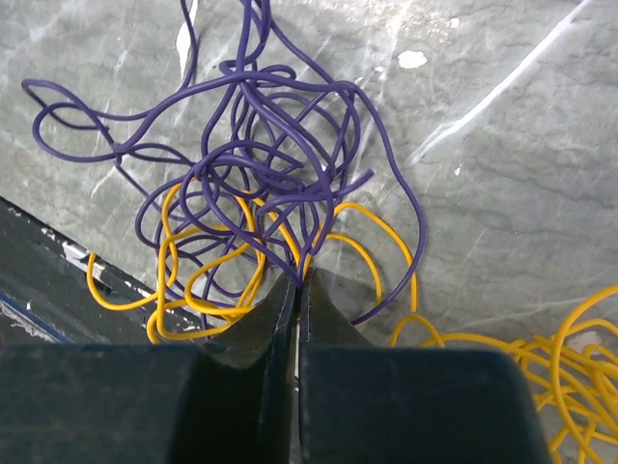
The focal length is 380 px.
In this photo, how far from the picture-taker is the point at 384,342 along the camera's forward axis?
14.6cm

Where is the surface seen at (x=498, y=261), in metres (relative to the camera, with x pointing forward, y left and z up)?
(0.124, -0.060, -0.010)

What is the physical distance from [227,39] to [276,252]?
0.082 m

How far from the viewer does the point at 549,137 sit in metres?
0.110

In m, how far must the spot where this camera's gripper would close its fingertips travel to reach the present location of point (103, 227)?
0.110

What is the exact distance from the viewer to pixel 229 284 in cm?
16.8

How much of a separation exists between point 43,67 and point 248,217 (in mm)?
128

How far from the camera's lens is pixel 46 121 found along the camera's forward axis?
0.185m

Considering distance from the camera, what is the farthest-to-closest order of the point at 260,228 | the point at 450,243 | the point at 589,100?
the point at 260,228, the point at 450,243, the point at 589,100

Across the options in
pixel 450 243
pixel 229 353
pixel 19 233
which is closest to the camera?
pixel 229 353

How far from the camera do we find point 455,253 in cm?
12.8

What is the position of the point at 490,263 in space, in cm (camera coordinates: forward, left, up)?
(12.5, -5.7, -1.1)

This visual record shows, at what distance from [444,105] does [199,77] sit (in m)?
0.093

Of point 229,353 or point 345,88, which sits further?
point 345,88

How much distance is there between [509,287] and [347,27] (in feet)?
0.330

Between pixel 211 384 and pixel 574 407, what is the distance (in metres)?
0.133

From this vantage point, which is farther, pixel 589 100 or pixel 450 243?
pixel 450 243

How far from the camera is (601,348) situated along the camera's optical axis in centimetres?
11.7

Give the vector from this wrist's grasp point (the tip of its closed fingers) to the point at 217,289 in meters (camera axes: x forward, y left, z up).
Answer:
(0.020, 0.039, -0.008)

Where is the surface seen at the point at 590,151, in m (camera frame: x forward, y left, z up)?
(0.107, -0.078, 0.022)

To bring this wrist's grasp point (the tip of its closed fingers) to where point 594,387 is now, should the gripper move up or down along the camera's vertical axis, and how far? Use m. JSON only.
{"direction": "down", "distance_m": 0.030}

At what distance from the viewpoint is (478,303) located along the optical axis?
129 millimetres

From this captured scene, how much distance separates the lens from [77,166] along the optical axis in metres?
0.185

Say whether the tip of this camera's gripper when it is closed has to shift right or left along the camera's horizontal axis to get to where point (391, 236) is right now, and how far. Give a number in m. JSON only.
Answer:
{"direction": "right", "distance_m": 0.032}

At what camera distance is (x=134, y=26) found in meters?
0.153

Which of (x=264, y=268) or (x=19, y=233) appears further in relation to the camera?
(x=19, y=233)
